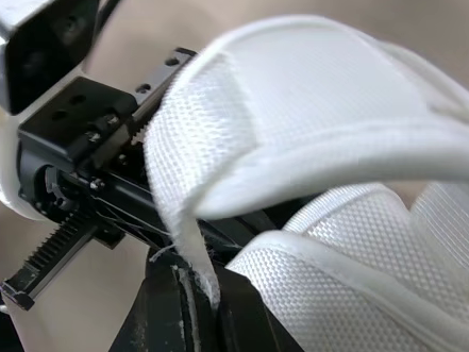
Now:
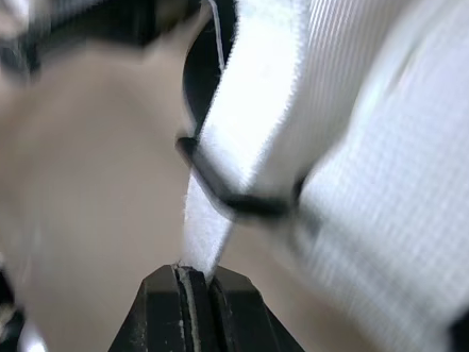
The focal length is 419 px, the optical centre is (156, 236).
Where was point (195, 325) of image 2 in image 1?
on the gripper
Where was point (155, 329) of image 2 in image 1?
on the gripper
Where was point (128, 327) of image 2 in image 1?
on the gripper
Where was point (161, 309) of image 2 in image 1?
on the gripper
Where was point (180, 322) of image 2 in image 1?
on the gripper
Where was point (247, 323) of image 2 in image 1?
on the gripper
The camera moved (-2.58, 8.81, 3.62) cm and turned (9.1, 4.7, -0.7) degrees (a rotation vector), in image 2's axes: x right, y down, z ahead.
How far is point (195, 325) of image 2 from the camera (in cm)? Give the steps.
Match in image 1: it moves with the camera, so can't triangulate
Estimated depth ≈ 6.8 cm
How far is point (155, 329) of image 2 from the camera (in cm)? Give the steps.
Match in image 1: it moves with the camera, so can't triangulate
Estimated depth ≈ 6.6 cm
